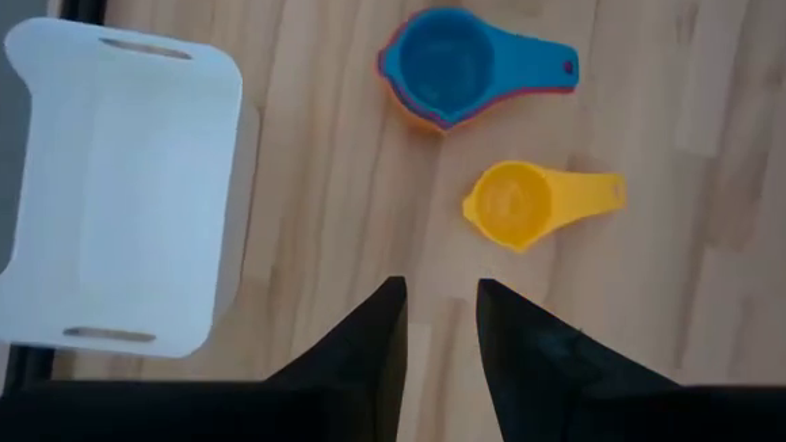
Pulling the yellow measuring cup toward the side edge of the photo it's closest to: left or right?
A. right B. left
A
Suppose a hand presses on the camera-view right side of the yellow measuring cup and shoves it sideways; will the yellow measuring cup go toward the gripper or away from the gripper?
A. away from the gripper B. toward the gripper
B
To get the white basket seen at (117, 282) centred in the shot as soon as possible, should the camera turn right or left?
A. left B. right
A
